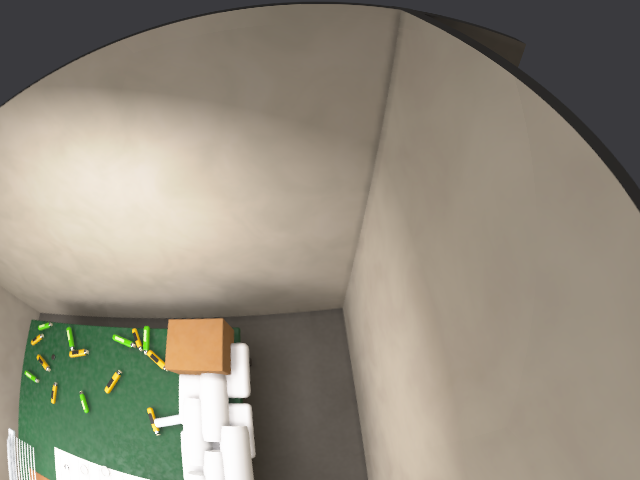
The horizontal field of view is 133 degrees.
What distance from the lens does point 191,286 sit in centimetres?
209.1

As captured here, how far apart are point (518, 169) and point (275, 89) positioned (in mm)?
849

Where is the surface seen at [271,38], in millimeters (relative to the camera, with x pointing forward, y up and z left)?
(742, 671, 162)

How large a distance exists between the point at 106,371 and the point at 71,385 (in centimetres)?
48.5

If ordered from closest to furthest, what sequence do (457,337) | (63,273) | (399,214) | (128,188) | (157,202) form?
1. (457,337)
2. (399,214)
3. (128,188)
4. (157,202)
5. (63,273)

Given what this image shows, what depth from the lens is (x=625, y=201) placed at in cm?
18.5

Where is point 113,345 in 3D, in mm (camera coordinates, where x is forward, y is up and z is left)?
(1770, -896, 1753)

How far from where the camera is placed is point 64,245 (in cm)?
143.0

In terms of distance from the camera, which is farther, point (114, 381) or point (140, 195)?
point (114, 381)

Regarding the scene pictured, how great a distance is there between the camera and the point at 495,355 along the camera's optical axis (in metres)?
0.473

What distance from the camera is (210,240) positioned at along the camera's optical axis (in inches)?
63.65

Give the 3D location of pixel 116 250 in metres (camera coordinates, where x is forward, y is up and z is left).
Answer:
(1.570, -0.073, 1.423)

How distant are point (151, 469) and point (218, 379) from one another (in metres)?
0.993

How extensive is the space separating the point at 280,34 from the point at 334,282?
1.879 m

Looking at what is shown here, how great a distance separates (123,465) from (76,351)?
1072 mm

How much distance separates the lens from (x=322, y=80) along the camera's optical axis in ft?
2.953

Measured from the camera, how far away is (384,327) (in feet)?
4.359

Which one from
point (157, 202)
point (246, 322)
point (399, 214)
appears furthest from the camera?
point (246, 322)

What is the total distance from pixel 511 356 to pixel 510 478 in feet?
0.976

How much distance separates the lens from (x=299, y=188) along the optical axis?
4.447 feet

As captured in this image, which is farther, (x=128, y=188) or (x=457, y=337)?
(x=128, y=188)

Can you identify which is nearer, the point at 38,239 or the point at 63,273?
the point at 38,239

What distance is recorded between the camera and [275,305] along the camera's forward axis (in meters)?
2.568
